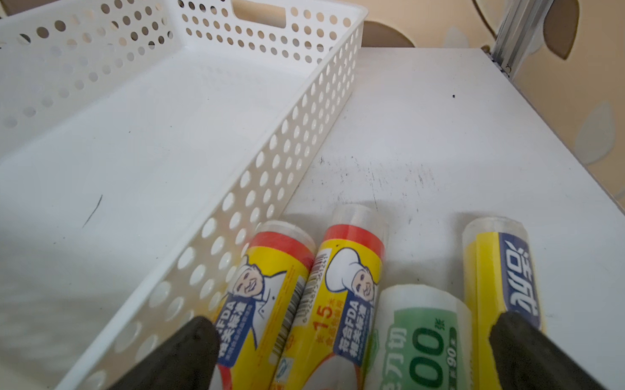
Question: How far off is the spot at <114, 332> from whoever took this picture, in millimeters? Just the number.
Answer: 102

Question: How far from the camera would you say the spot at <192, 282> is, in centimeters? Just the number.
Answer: 13.3

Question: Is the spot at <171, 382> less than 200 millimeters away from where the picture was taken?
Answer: yes

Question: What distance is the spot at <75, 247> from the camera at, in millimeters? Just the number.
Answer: 214

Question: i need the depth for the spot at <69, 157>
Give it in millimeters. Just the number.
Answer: 276

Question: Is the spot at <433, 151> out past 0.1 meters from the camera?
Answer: yes

